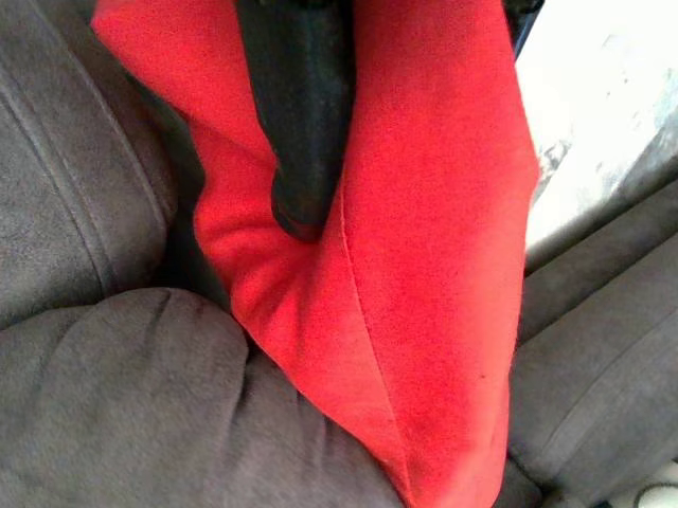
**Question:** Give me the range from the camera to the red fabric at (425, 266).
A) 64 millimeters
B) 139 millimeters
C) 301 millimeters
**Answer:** A)

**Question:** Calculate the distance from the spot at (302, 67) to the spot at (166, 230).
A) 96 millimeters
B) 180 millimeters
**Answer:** B)

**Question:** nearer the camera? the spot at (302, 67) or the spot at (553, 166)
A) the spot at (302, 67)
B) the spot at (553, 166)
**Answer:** A)

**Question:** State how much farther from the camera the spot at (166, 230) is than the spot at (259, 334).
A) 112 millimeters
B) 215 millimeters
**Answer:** A)

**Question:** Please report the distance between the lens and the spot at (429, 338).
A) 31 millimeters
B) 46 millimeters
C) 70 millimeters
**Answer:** C)

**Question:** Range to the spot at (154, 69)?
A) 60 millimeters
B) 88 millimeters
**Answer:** B)

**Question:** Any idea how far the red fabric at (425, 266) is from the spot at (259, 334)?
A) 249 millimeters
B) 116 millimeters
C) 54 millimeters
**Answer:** C)

